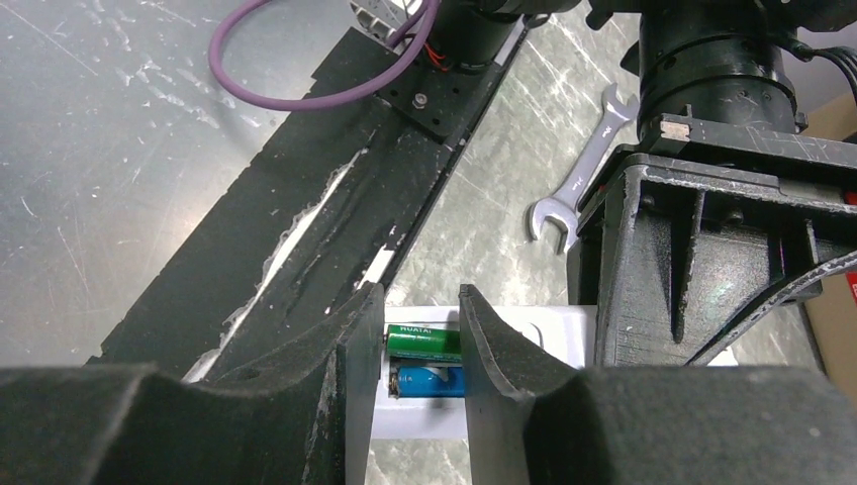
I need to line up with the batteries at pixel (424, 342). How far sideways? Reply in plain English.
To be in line with the batteries at pixel (424, 342), the fingertips should slide 0.2 cm to the right.
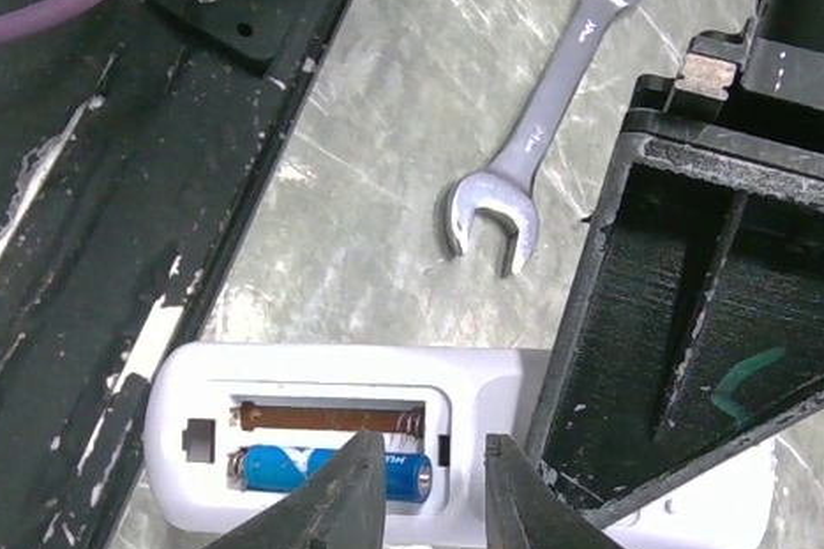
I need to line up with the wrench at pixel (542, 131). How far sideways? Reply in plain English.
To be in line with the wrench at pixel (542, 131), the fingertips should slide 4.5 cm to the right.
